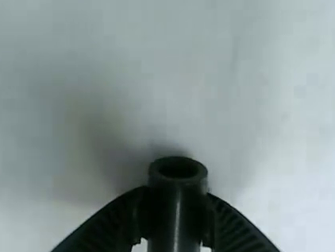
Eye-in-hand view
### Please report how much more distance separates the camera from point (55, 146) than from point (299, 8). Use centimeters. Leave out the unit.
2.1

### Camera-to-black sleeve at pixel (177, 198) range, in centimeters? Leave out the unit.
12.1

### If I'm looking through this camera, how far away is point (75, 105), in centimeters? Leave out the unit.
13.9

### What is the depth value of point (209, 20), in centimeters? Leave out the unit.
12.7

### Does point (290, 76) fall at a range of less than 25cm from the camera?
Yes.

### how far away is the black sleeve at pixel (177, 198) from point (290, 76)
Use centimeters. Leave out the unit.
6.1

